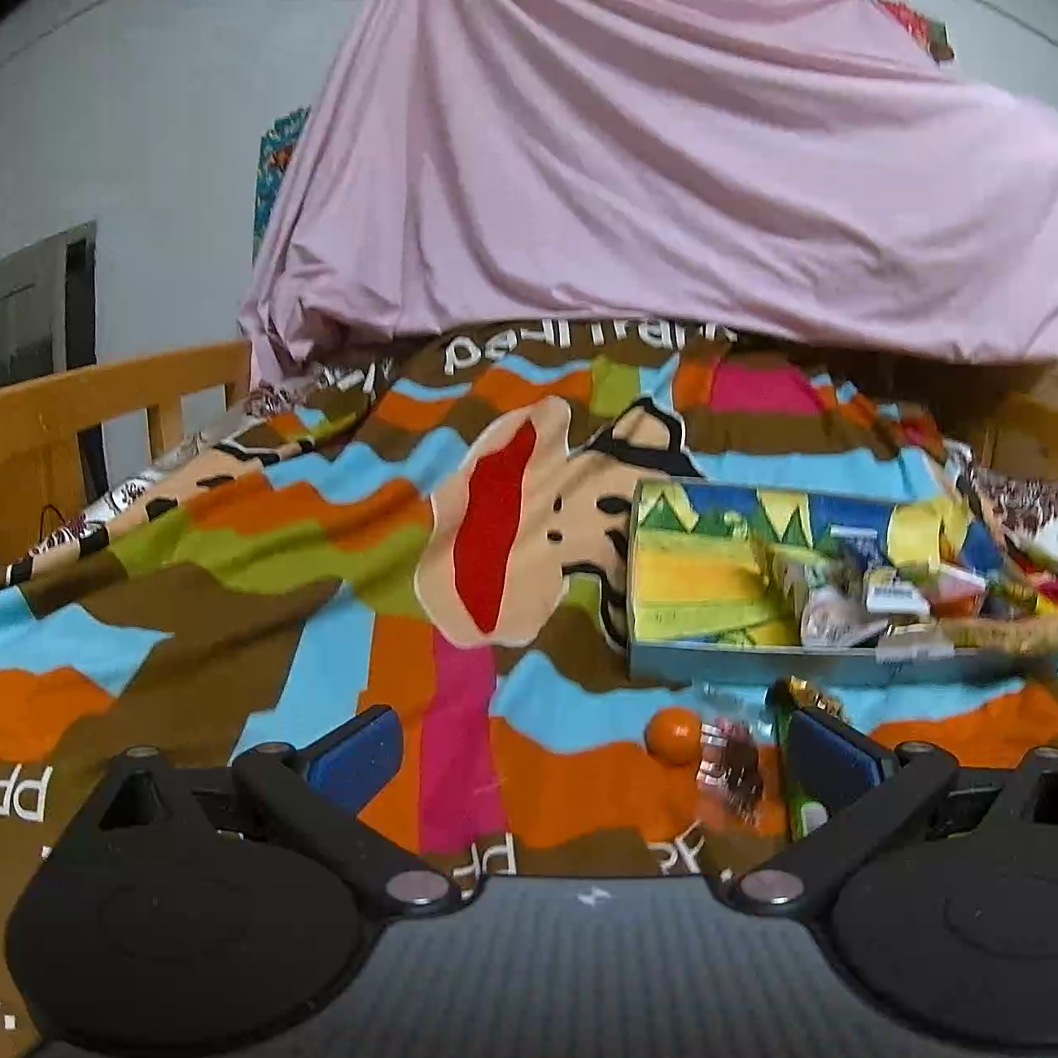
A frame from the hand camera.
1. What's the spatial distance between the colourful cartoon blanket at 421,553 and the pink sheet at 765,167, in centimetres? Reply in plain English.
A string stretched from the colourful cartoon blanket at 421,553 to the pink sheet at 765,167 would measure 71 cm.
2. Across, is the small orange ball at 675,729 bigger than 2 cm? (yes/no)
yes
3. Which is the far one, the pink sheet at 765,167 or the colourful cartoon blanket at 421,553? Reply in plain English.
Of the pink sheet at 765,167 and the colourful cartoon blanket at 421,553, the more distant from the viewpoint is the pink sheet.
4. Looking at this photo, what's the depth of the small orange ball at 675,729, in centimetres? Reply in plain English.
The estimated depth of the small orange ball at 675,729 from the camera is 32 cm.
